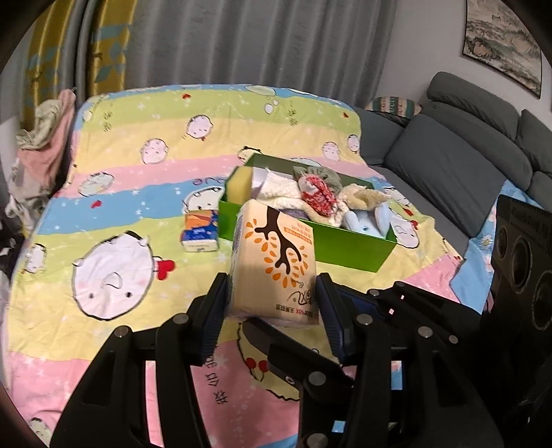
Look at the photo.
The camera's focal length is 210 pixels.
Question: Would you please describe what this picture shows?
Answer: A black gripper holds a light brown object with a dark tree-like design above a bed with a colourful cartoon bedspread, where an open container full of cloths also sits.

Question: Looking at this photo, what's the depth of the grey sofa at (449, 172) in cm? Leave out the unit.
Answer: 63.6

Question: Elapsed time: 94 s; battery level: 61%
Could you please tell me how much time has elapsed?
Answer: The elapsed time is 94 s.

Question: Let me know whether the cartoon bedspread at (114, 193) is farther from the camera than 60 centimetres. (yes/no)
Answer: No.

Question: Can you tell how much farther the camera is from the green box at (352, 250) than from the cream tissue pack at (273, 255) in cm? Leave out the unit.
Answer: 18.7

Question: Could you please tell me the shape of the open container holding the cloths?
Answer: It is rectangular.

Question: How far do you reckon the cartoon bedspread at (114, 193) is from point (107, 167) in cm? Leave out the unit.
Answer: 14.1

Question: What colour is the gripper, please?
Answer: Black

